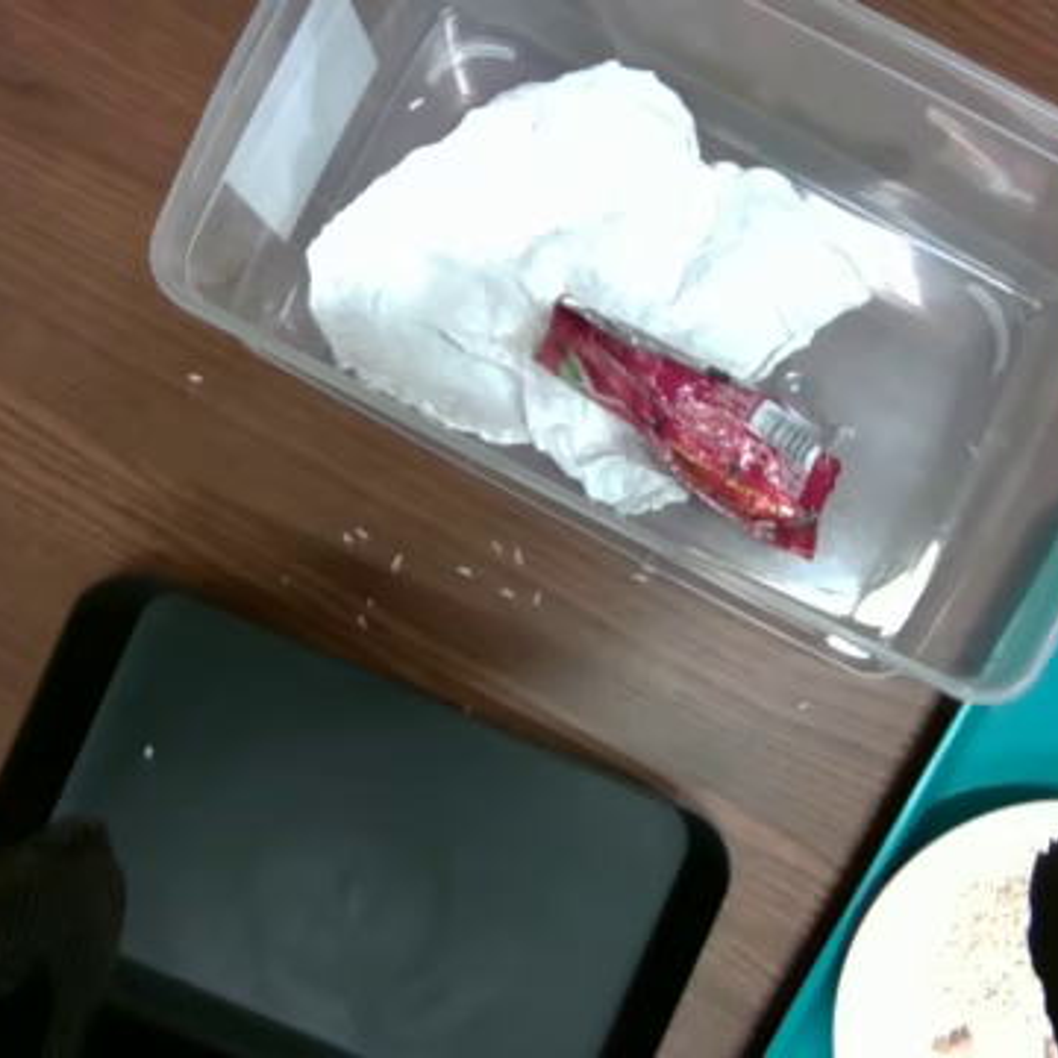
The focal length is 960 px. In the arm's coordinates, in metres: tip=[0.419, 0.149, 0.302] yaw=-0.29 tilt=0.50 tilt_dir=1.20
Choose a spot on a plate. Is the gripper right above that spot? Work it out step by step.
Plate: pixel (903, 1003)
Going straight down, the gripper lands at: (548, 645)
Gap right in the image ≈ 0.148 m
Gap up in the image ≈ -0.147 m
Image right, in the arm's axes = (cos(yaw), sin(yaw)) = (cos(-0.29), sin(-0.29)) = (0.958, -0.286)
Image up, in the arm's axes = (-sin(yaw), cos(yaw)) = (0.286, 0.958)
Move = gap right × image right + gap up × image up = 0.148 × (0.958, -0.286) + (-0.147) × (0.286, 0.958) = (0.100, -0.183) m
Target = tip + move = (0.419, 0.149) + (0.100, -0.183) = (0.519, -0.034) m
Length of the move = √(0.100² + (-0.183)²) = 0.209 m
Lined up (within 0.02 m)? 0.209 ≥ 0.02, so no
